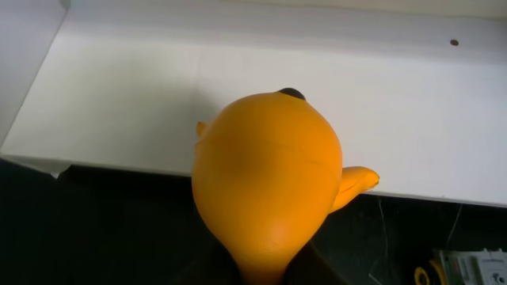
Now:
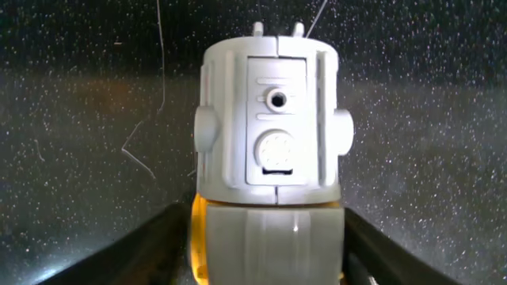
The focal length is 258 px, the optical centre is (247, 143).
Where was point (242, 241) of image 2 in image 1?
out of view
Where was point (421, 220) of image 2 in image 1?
out of view
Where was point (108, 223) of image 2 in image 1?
out of view
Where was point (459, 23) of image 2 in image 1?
out of view
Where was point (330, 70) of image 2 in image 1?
out of view
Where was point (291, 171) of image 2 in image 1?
out of view
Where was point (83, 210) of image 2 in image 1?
out of view
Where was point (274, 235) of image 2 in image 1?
out of view
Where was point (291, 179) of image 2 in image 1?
out of view
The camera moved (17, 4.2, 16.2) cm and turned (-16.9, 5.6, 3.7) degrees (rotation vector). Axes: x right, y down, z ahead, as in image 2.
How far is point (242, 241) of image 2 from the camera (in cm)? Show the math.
Match in image 1: out of view, so can't triangulate
Estimated depth ~ 7.1 cm
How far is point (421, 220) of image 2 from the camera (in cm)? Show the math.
Match in image 1: out of view, so can't triangulate
Estimated depth ~ 14.3 cm
